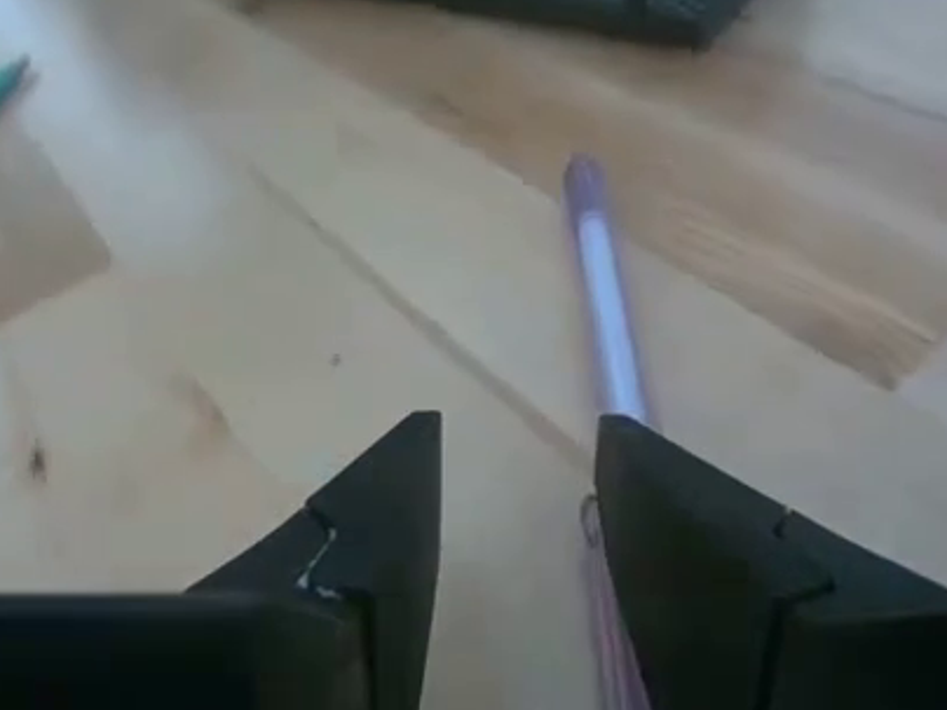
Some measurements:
[request] L/R offset to the purple pen at column 598, row 296 from the tips?
[reply] From here, 18 mm right.
[request] Find the distance between the purple pen at column 598, row 296 and the camera.
[reply] Its depth is about 147 mm.
